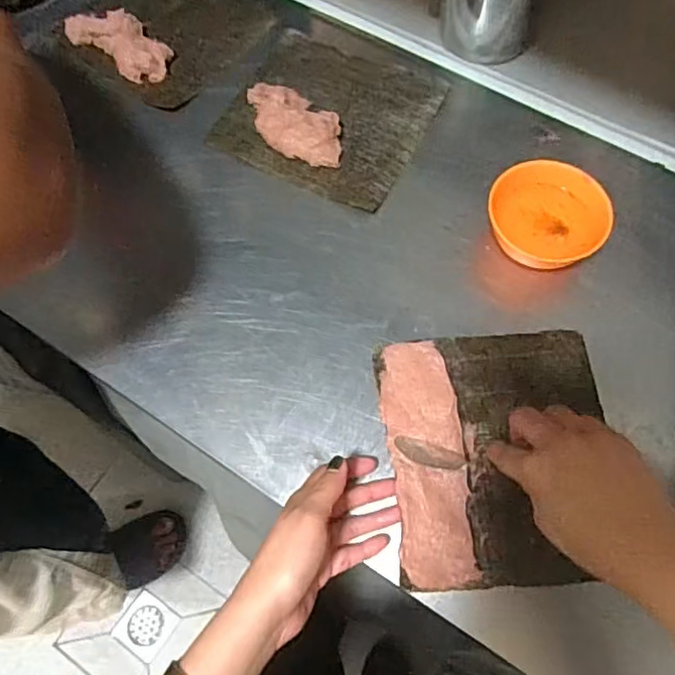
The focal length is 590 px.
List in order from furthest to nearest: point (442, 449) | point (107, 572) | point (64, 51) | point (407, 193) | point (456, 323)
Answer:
point (107, 572), point (64, 51), point (407, 193), point (456, 323), point (442, 449)

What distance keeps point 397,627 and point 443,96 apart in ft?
3.175

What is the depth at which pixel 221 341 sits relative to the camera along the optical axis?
529 mm

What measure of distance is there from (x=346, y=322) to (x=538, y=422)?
210mm

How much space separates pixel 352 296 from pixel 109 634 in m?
1.015

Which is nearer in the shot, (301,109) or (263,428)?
(263,428)

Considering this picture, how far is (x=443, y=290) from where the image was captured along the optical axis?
548mm

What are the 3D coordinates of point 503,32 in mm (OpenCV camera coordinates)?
(181, -332, 648)

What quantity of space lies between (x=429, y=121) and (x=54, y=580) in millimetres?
678

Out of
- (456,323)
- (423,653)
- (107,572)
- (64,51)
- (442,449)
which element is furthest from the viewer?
(423,653)

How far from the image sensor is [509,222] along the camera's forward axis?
0.560 m

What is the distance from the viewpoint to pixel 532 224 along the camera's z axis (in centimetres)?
56.1

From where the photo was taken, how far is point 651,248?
0.564 m

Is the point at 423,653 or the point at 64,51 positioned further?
the point at 423,653

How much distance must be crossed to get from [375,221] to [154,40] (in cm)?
32.3

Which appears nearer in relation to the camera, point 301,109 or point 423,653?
point 301,109

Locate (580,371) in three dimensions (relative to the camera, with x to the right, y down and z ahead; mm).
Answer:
(210, 29, 513)

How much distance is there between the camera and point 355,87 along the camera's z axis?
0.646 metres

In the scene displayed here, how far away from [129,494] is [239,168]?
2.909 feet

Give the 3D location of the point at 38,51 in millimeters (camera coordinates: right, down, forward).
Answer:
(-327, -313, 652)

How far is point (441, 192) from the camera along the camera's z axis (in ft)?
1.925

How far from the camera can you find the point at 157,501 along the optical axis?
1.264m

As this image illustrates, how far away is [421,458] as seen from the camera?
456mm
